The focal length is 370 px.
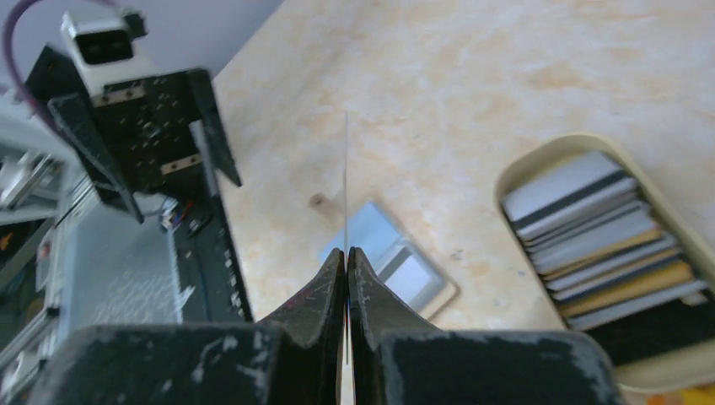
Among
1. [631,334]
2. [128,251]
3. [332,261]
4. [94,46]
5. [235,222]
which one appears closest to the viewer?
[332,261]

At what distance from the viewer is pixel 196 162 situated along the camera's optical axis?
1.263 ft

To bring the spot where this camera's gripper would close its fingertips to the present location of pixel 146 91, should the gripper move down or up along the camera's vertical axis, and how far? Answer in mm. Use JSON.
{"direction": "up", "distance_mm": 126}

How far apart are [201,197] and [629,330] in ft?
2.028

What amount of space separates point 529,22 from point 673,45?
137 mm

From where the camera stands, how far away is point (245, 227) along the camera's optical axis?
0.557 metres

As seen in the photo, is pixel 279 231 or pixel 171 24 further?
pixel 171 24

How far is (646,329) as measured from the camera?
0.248 metres

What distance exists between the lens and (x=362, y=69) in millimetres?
533

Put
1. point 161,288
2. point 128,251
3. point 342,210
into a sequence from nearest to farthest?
point 342,210
point 161,288
point 128,251

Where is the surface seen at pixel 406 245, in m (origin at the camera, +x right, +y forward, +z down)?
(0.051, 0.384, 0.043)

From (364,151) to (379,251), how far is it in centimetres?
14.2

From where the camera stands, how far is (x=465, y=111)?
1.347ft

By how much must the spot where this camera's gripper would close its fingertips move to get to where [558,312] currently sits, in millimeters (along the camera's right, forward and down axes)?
(155, 123, 60)

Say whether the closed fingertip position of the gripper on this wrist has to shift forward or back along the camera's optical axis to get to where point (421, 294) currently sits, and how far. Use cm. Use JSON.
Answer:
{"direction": "forward", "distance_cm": 20.0}

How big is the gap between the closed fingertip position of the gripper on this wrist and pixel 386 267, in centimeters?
24.1

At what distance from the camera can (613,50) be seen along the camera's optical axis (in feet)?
1.125

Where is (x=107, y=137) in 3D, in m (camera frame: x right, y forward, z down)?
(-0.228, 0.329, -0.062)

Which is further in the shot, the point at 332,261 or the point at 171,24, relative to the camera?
the point at 171,24

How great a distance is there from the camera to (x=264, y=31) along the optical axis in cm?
74.0

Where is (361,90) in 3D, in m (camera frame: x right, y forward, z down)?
(0.005, 0.519, -0.163)

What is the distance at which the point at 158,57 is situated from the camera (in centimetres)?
77.2

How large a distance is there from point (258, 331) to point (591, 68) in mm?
419

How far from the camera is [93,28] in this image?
0.957 ft

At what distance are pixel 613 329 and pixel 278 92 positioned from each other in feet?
1.877

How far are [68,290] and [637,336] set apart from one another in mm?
1034

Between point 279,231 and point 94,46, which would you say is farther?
point 279,231
